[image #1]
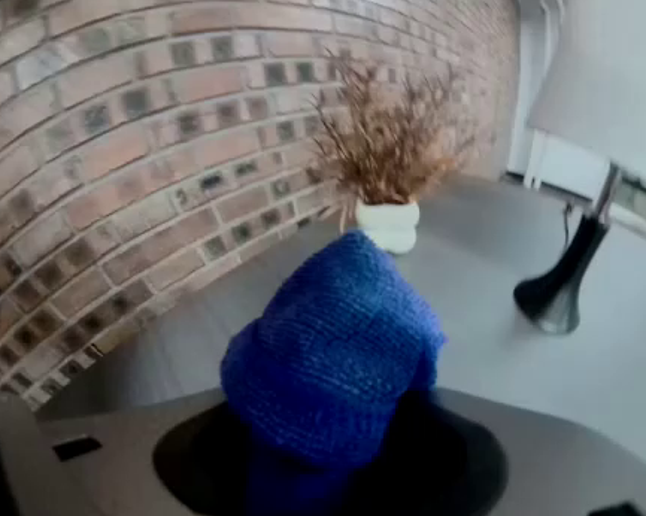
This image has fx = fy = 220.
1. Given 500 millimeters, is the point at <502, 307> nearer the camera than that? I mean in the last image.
yes
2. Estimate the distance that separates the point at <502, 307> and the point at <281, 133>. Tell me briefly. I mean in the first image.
The distance is about 506 millimeters.
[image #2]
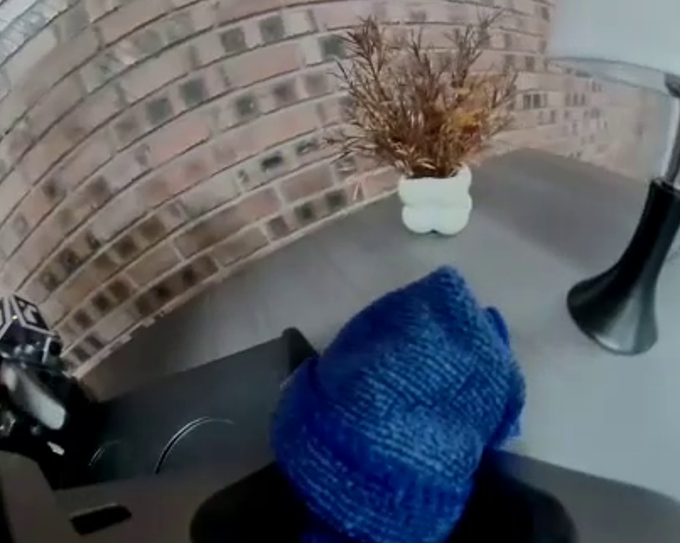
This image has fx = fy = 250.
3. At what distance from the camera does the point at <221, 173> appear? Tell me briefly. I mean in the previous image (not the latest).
Estimated at 403 millimeters.
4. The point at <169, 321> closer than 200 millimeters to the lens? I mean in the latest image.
no
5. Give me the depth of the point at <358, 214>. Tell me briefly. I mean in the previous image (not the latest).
Around 320 millimeters.
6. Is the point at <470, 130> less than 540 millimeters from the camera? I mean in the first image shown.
no
